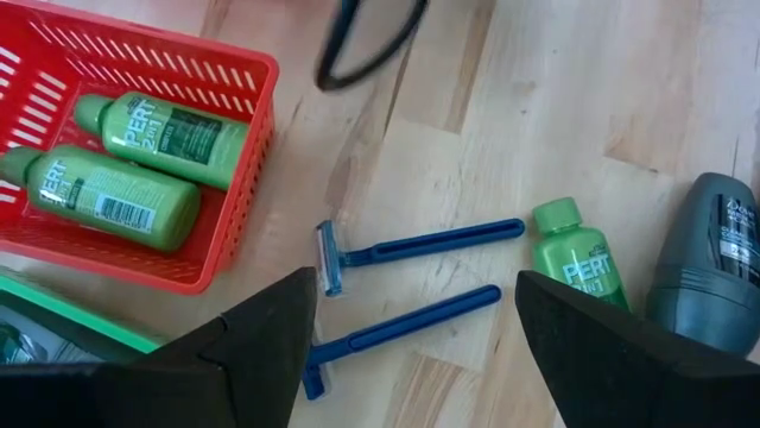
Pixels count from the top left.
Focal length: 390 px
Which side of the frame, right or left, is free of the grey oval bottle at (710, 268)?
left

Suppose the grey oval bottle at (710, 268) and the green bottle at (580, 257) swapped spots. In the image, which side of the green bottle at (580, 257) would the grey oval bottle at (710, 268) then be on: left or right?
left

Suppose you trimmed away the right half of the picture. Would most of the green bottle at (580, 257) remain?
no

